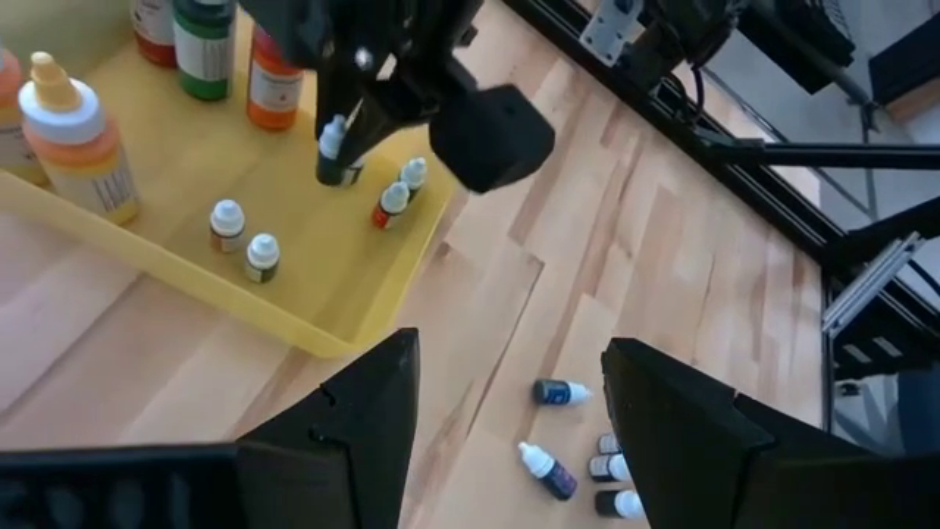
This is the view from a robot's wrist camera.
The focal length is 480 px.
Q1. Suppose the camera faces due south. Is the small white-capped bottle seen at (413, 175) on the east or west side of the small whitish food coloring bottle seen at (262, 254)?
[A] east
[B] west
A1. B

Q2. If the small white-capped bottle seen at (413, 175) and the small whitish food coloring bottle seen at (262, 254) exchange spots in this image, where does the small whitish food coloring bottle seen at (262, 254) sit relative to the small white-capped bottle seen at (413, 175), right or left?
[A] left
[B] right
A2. B

